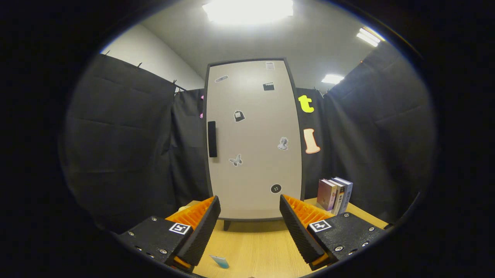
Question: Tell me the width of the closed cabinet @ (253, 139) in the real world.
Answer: Best guess: 14 inches.

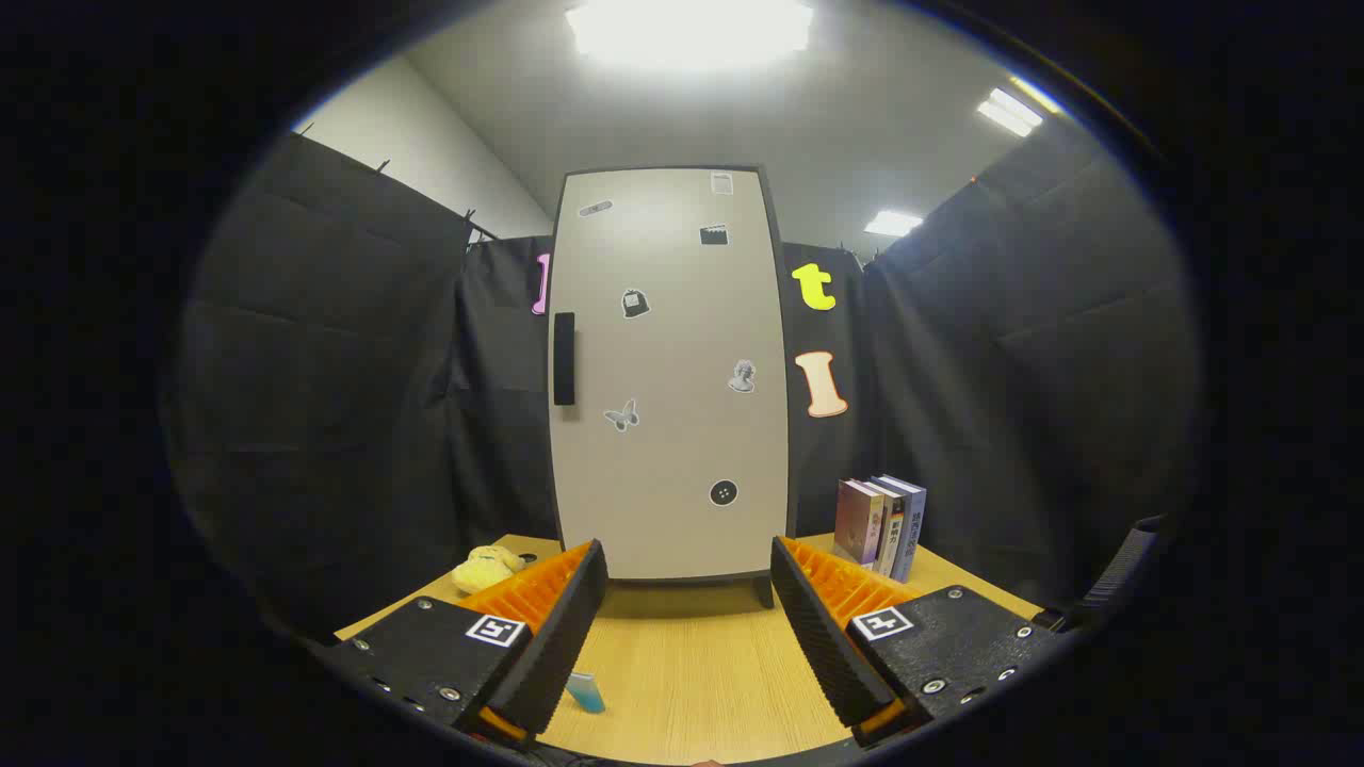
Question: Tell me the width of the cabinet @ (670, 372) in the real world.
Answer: Best guess: 14 inches.

